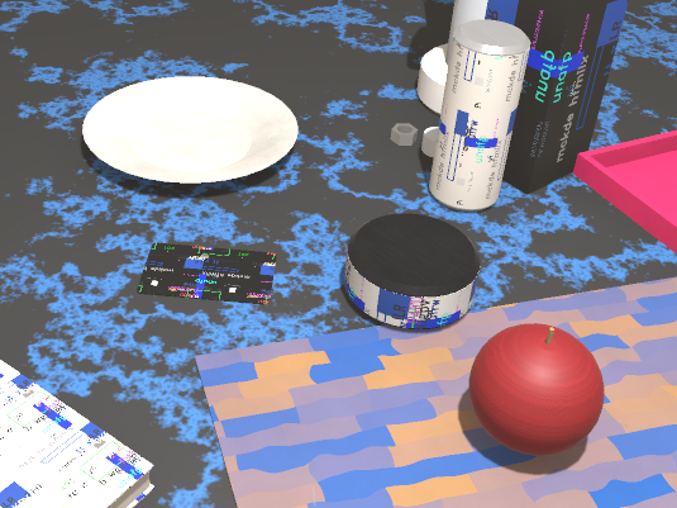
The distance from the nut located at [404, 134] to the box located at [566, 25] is 17.2 cm.
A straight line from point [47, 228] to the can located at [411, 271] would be 25.8 cm long.
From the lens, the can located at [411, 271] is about 57.0 cm away.
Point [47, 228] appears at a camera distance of 63.5 cm.
